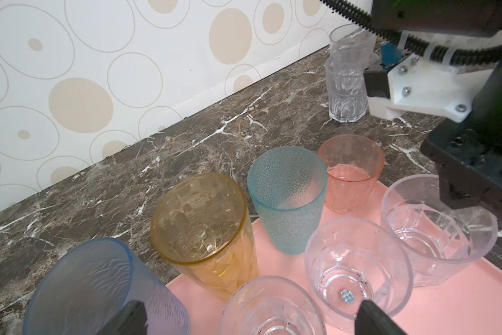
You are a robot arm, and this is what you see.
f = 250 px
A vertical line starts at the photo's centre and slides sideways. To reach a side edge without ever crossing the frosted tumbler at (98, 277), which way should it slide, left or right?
Right

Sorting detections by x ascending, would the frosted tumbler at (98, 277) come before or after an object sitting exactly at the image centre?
Before

